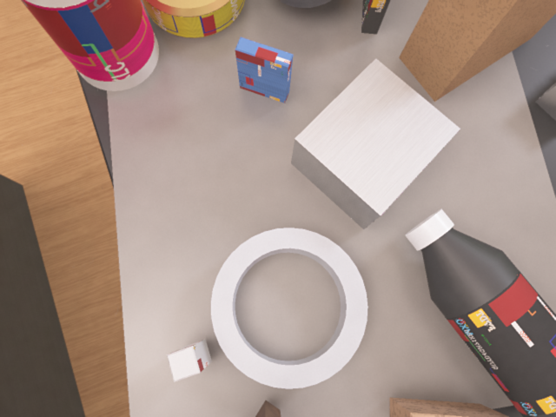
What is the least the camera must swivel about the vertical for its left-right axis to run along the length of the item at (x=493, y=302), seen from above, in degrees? Around 54 deg
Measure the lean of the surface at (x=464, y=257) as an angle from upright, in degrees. Around 62 deg
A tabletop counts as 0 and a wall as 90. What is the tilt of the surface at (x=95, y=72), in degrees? Around 90 deg
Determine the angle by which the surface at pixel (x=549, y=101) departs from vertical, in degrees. Around 0 deg
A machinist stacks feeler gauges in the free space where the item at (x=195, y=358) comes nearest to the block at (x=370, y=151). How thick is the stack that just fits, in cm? Around 14 cm
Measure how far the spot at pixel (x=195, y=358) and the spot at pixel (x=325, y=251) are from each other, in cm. Around 11 cm
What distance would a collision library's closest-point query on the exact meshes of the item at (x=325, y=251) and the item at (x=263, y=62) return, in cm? Around 10 cm
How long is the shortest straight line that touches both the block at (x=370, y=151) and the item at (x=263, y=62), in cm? Around 4 cm
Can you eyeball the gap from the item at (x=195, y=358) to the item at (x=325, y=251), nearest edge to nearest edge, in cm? Around 1 cm
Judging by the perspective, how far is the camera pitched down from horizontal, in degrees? Around 77 deg
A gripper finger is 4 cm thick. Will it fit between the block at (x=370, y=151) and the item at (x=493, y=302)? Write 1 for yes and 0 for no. 0
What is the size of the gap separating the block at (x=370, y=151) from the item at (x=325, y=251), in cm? Around 3 cm
